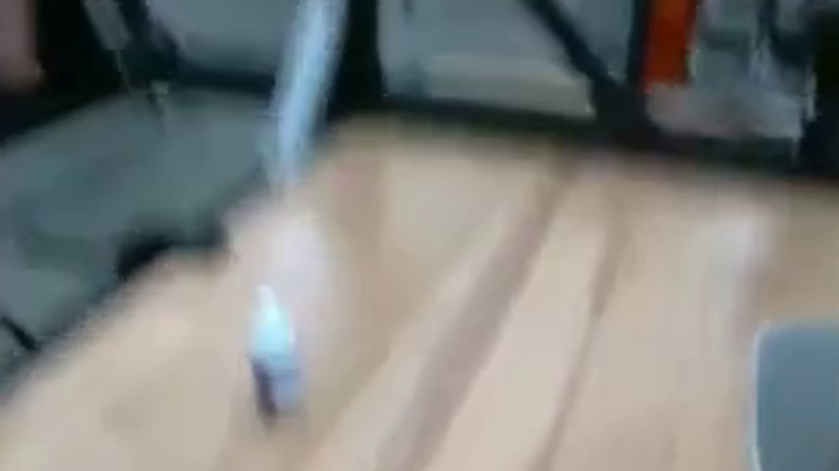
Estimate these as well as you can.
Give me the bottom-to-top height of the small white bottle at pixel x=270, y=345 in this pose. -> The small white bottle at pixel x=270, y=345 rises 1.3 in from the tabletop.
